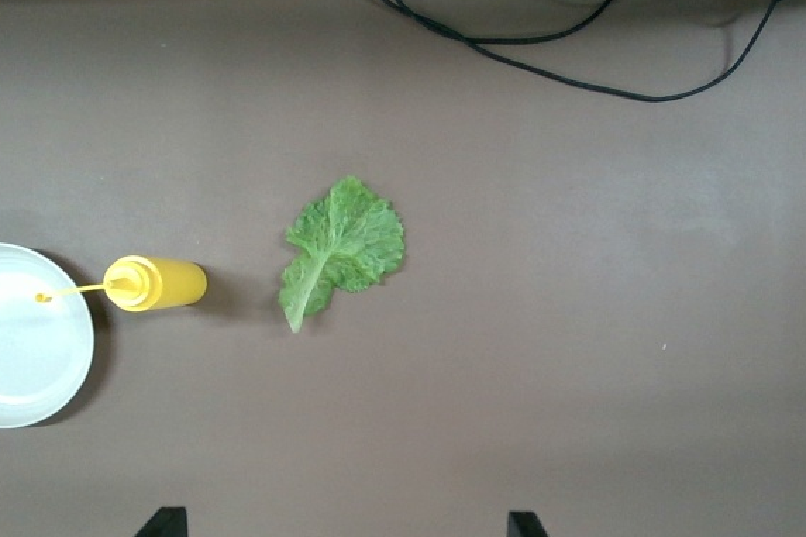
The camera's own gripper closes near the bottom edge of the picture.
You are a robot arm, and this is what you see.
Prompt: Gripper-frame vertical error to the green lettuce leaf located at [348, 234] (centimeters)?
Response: The up/down move of the end effector in its own frame that lines it up with the green lettuce leaf located at [348, 234] is 10.7 centimeters up.

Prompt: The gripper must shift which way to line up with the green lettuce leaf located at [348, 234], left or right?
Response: It's left for the green lettuce leaf located at [348, 234].

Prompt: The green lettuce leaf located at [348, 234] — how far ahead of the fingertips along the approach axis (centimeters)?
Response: Approx. 43.6 centimeters.

